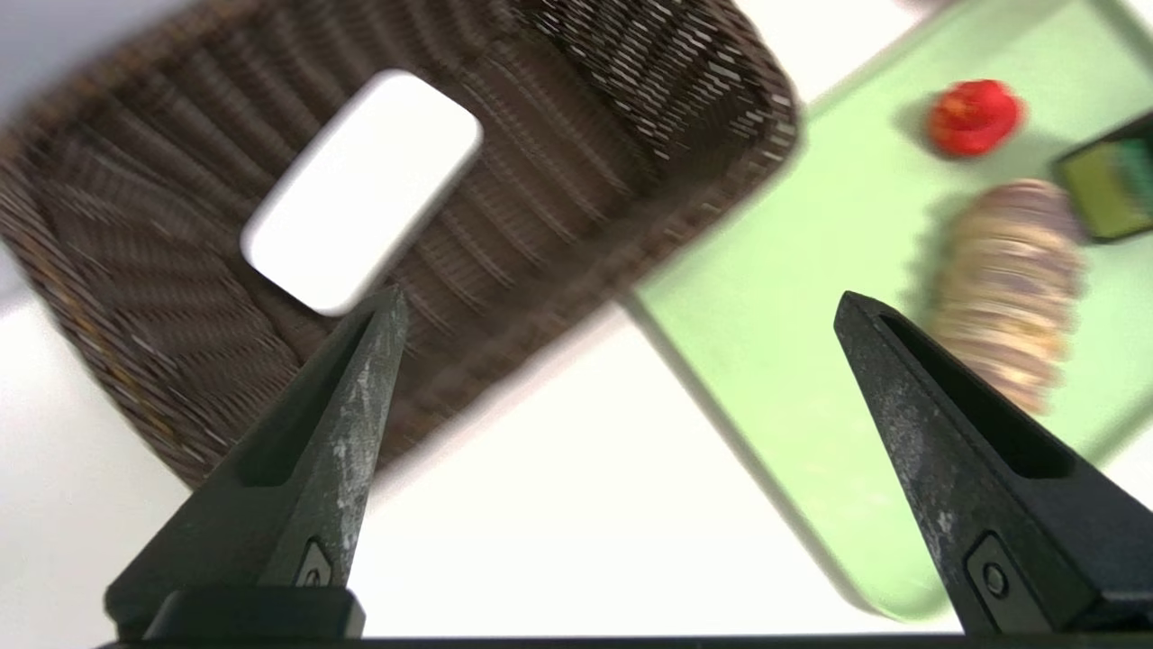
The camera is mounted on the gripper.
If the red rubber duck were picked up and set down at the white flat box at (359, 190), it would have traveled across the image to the left.
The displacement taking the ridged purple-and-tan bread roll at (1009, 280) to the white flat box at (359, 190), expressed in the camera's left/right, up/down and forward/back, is 14 inches to the left, 2 inches up and 0 inches back.
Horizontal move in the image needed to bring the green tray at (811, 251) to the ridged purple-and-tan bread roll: right.
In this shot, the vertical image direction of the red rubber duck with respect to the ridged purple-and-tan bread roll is up.
